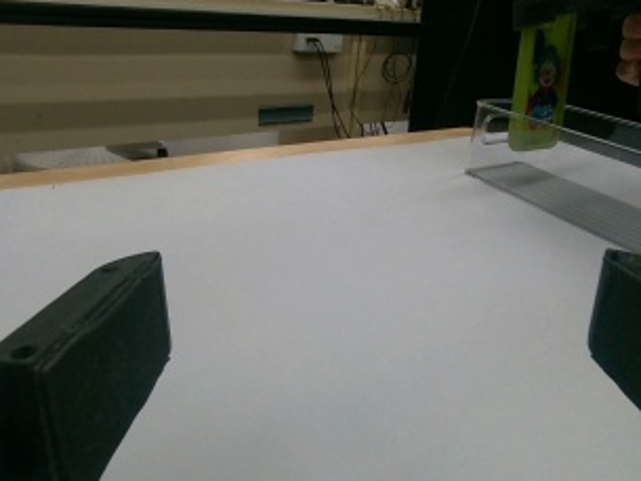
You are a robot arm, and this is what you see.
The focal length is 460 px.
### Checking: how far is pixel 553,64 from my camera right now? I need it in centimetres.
approx. 41.8 cm

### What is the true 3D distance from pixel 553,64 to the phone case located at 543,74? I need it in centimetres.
approx. 1.4 cm

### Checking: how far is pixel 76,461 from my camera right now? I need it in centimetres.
approx. 6.3 cm

